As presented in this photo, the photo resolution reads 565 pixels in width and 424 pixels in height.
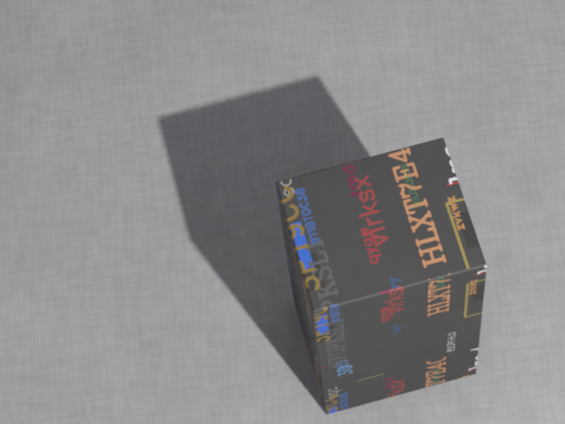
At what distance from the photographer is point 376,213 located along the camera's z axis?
2.641 ft

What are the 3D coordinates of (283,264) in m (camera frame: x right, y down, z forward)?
(0.001, 0.027, 0.953)

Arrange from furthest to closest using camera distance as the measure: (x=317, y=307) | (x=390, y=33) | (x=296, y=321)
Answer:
(x=390, y=33)
(x=296, y=321)
(x=317, y=307)

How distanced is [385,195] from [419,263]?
3.6 cm

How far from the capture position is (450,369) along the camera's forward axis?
90.5 cm

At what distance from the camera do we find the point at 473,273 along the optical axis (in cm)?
79.6

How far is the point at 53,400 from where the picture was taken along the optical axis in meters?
0.930

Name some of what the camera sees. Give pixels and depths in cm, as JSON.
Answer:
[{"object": "box", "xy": [384, 273], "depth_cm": 79.3}]

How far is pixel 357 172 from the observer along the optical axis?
814 millimetres

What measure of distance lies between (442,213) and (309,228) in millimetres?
58

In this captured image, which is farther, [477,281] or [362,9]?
[362,9]

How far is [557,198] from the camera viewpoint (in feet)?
3.145

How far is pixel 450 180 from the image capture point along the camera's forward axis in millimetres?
809

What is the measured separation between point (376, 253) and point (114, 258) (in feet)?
0.681

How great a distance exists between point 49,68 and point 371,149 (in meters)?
0.185

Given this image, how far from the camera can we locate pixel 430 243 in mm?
798

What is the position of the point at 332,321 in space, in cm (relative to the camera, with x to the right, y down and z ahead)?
(2.2, 4.8, 80.4)

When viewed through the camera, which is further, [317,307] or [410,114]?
[410,114]
